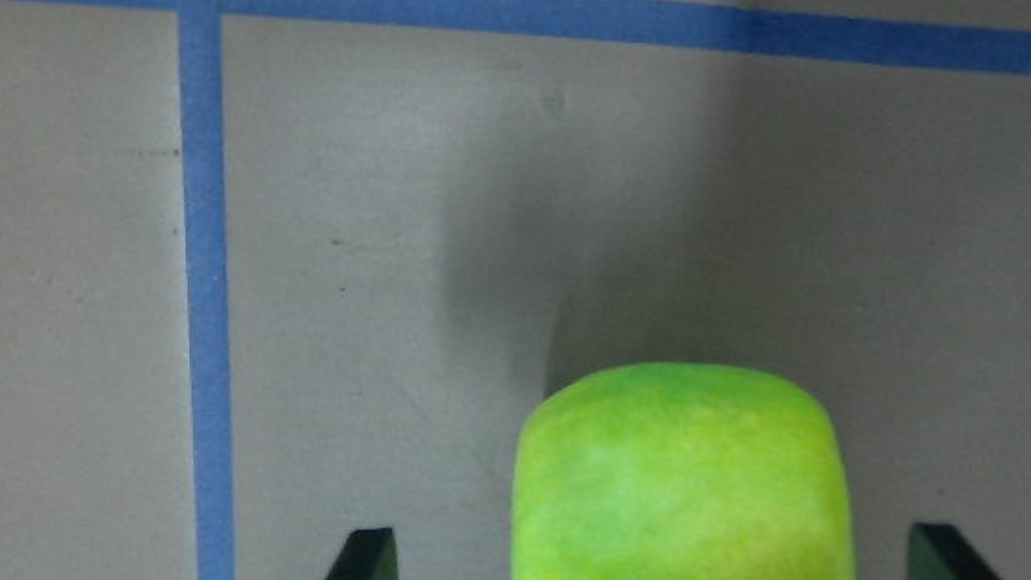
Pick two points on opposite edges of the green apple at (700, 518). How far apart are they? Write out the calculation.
Physical size: about 6.6 cm
Opposite edges: (513, 518), (849, 518)
Apparent size = 849 - 513 = 336 px
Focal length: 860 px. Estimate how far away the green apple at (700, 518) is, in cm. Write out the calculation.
Depth = focal length * physical size / apparent size = 860 * 6.6 / 336 = 16.9 cm
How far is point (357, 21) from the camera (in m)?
0.196
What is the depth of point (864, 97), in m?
0.199
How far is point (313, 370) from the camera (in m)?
0.218
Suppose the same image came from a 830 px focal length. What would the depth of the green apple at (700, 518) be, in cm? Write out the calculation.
Depth = focal length * physical size / apparent size = 830 * 6.6 / 336 = 16.3 cm
